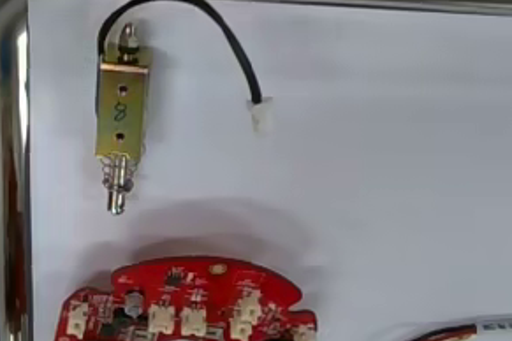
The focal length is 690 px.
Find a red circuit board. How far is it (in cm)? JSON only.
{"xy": [171, 329], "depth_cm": 23.2}
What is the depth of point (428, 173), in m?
0.235
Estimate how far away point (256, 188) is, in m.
0.229
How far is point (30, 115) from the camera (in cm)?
20.6
